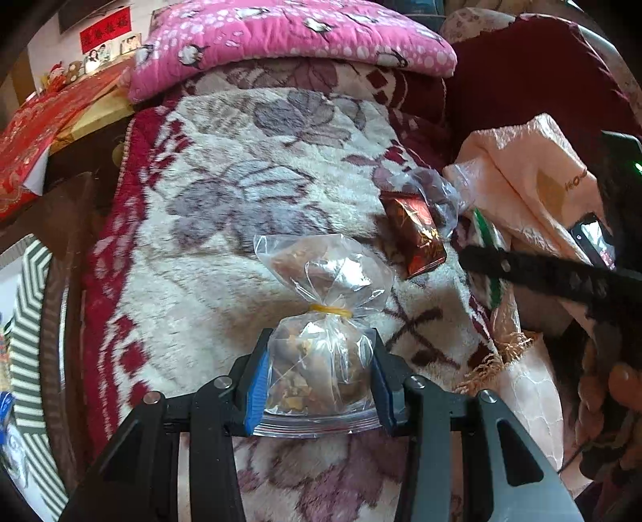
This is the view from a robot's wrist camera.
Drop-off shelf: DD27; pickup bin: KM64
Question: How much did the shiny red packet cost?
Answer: The photo doesn't show what the red packet cost, so I can't tell.

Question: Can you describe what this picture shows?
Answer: A black gripper holds a clear plastic bag tied at the neck above a floral blanket, with a pink patterned cloth, a shiny red packet and other household items around it.

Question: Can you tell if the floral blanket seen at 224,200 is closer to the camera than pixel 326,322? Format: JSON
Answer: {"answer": false}

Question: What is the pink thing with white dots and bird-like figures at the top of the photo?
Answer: A folded blanket or quilt

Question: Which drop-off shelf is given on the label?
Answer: The drop-off shelf is DD27.

